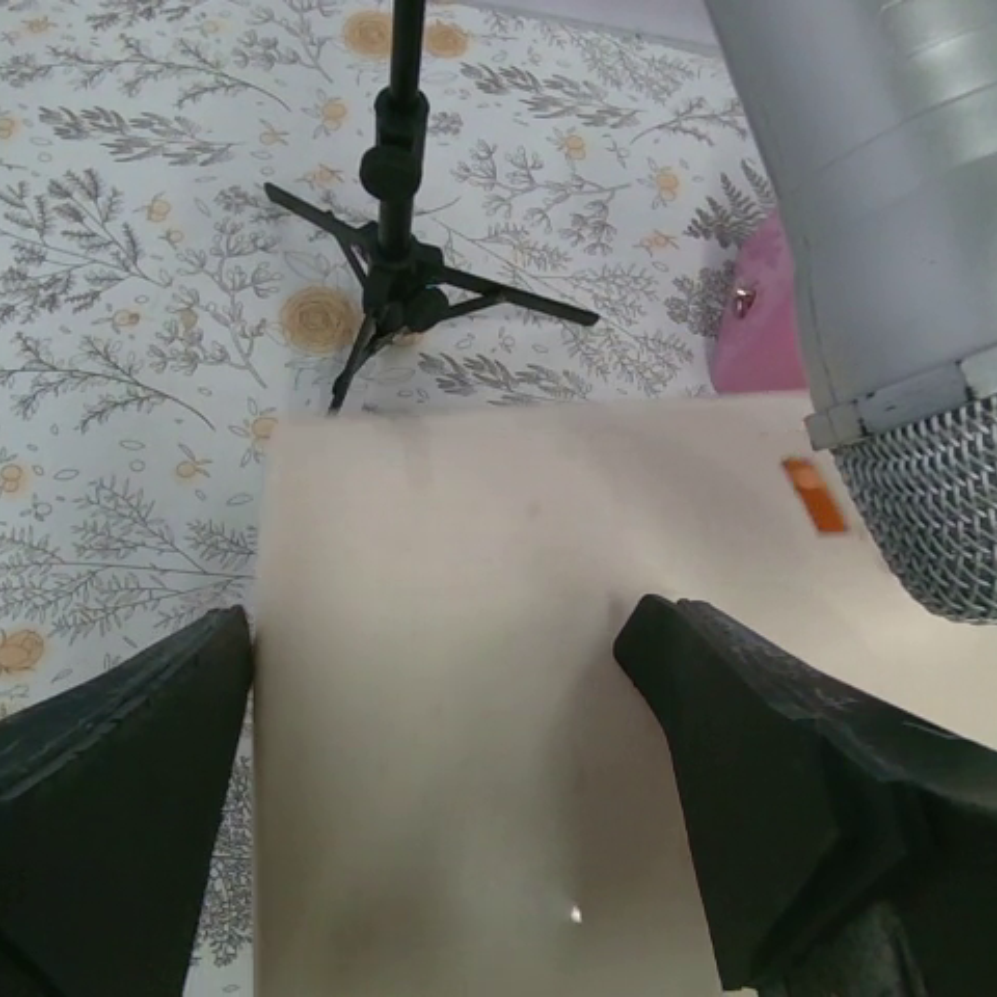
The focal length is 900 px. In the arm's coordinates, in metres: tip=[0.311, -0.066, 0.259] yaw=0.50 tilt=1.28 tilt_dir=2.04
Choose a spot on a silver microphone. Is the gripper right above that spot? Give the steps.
Silver microphone: at (993, 312)
Spot straight below the gripper: (450, 623)
Gap right in the picture: about 0.053 m
Gap up in the picture: about 0.018 m
Picture right, in the arm's axes = (cos(yaw), sin(yaw)) = (cos(0.50), sin(0.50)) = (0.878, 0.479)
Picture up, in the arm's axes = (-sin(yaw), cos(yaw)) = (-0.479, 0.878)
Move = gap right * picture right + gap up * picture up = 0.053 * (0.878, 0.479) + 0.018 * (-0.479, 0.878) = (0.038, 0.041) m
New position = tip + move = (0.311, -0.066) + (0.038, 0.041) = (0.349, -0.025) m
Length of the move = sqrt(0.038^2 + 0.041^2) = 0.056 m
Lined up (within 0.02 m)? 0.056 >= 0.02, so no
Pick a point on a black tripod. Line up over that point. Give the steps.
Black tripod: at (399, 271)
Spot straight below the gripper: (450, 623)
Gap right in the picture: about -0.006 m
Gap up in the picture: about 0.203 m
Picture right, in the arm's axes = (cos(yaw), sin(yaw)) = (cos(0.50), sin(0.50)) = (0.878, 0.479)
Picture up, in the arm's axes = (-sin(yaw), cos(yaw)) = (-0.479, 0.878)
Move = gap right * picture right + gap up * picture up = -0.006 * (0.878, 0.479) + 0.203 * (-0.479, 0.878) = (-0.103, 0.175) m
New position = tip + move = (0.311, -0.066) + (-0.103, 0.175) = (0.208, 0.109) m
Length of the move = sqrt((-0.103)^2 + 0.175^2) = 0.203 m
Already lined up (within 0.02 m)? 0.203 >= 0.02, so no
